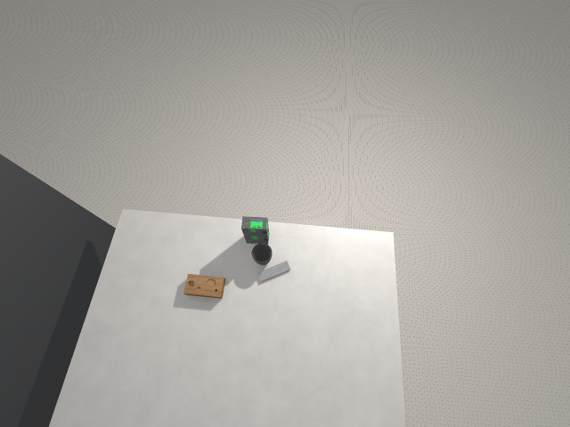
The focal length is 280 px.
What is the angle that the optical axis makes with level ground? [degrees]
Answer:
67 degrees.
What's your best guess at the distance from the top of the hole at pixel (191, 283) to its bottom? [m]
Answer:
0.011 m.
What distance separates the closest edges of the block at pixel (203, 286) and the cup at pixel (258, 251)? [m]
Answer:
0.104 m.
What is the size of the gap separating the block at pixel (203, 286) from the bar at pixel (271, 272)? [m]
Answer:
0.100 m.
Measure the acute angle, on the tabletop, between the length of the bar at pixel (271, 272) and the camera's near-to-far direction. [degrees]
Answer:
64 degrees.
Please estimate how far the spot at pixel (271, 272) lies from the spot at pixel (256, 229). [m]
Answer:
0.171 m.
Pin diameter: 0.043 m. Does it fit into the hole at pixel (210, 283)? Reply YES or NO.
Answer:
NO.
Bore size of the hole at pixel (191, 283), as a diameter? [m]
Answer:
0.021 m.
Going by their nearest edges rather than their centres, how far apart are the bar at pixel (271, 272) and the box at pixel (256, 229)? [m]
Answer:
0.075 m.
